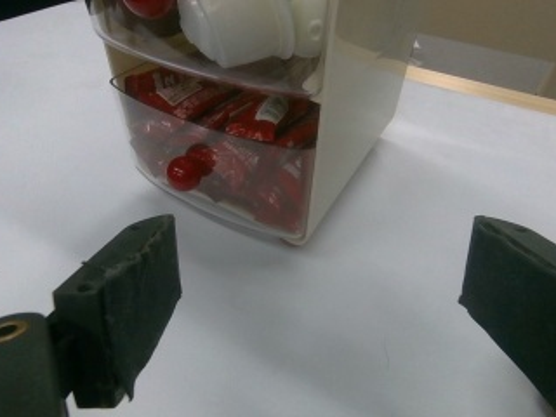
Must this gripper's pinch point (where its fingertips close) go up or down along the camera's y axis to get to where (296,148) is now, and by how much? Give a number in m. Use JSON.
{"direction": "up", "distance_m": 0.034}

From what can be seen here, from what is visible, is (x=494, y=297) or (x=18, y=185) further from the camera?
(x=18, y=185)

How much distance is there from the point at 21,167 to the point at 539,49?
1574 millimetres

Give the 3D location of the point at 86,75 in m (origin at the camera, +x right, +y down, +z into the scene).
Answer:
(-0.189, -0.131, 0.373)

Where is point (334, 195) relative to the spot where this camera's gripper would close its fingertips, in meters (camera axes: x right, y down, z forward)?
(0.022, -0.016, 0.109)

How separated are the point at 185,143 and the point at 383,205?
5.34 inches

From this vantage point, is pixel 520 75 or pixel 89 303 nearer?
pixel 89 303

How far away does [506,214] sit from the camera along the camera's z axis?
0.251m

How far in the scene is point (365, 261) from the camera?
0.720 ft

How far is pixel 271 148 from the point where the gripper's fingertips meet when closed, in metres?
0.067

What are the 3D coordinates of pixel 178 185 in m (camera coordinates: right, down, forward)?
(-0.048, -0.011, 0.181)

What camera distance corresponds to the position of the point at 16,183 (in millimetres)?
260

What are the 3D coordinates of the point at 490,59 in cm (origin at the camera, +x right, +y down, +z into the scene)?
(111.7, -78.0, 194.5)

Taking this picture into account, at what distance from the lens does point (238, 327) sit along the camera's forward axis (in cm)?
18.8

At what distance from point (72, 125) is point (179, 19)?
0.209 meters

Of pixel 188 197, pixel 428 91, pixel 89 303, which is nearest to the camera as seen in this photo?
pixel 89 303

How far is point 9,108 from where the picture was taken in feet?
1.074

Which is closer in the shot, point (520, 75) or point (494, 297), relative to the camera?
point (494, 297)

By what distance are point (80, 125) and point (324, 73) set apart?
0.249m

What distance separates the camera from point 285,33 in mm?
139

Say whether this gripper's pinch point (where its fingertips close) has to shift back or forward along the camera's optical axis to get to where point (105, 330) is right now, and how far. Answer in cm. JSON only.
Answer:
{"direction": "back", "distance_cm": 4.8}

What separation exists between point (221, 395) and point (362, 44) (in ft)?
0.536

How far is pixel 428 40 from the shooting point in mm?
2121

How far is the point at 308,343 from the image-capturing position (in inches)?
7.20

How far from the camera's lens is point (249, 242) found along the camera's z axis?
8.94 inches

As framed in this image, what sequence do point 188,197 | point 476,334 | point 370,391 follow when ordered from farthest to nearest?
point 188,197, point 476,334, point 370,391

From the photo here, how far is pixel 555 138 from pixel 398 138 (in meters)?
0.141
